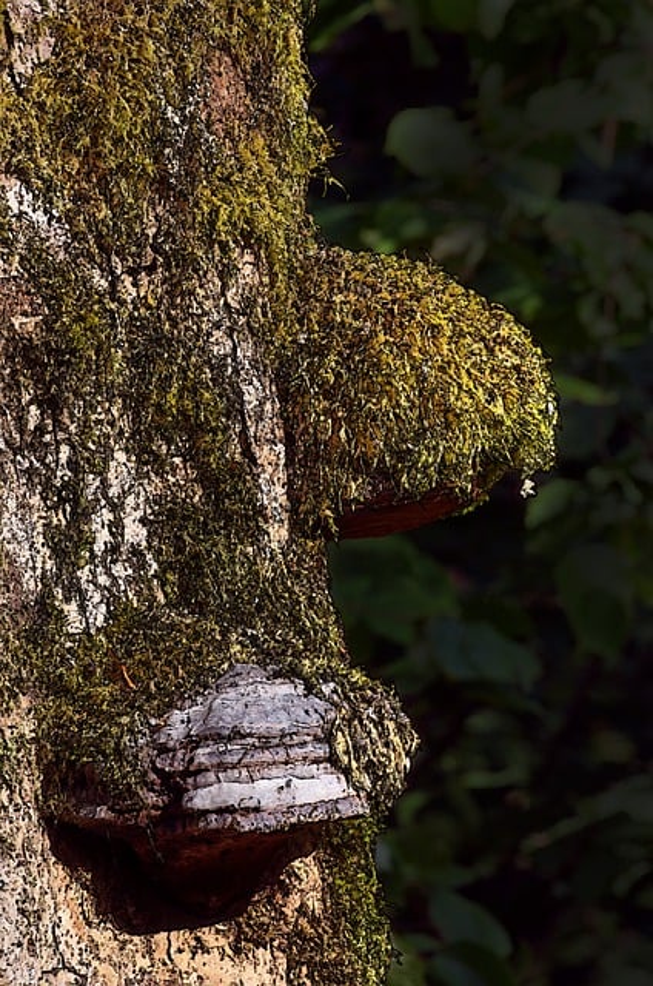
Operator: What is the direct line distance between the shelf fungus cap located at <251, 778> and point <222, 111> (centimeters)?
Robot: 44.1 centimeters
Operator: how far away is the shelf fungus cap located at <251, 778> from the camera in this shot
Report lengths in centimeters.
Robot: 132.1 centimeters
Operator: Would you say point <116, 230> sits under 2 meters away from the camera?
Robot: yep
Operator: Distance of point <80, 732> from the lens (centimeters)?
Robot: 138.6 centimeters
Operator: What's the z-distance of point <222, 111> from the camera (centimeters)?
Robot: 152.3 centimeters
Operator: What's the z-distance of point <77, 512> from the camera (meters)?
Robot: 1.428 meters
